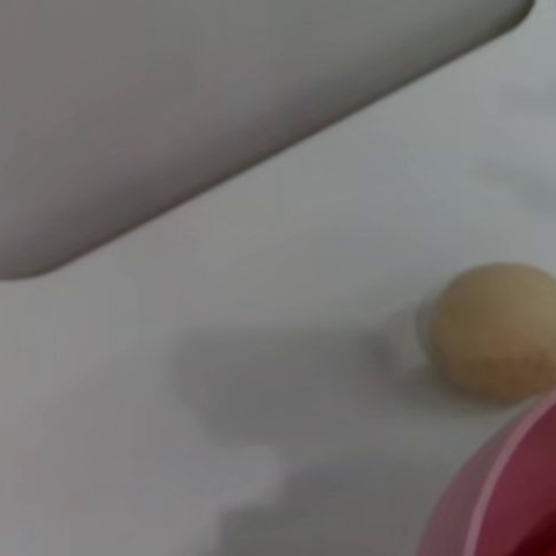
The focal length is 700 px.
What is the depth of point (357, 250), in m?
0.354
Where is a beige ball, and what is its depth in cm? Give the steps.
Position in the image: (509, 327)
Edge pixels: (509, 263), (509, 401)
Size in the image = 401 - 263 = 138 px
Actual size: about 5.8 cm
Depth = focal length * actual size / size in the image = 700 * 5.8 / 138 = 29.4 cm
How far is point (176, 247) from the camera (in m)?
0.369
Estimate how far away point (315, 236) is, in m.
0.361
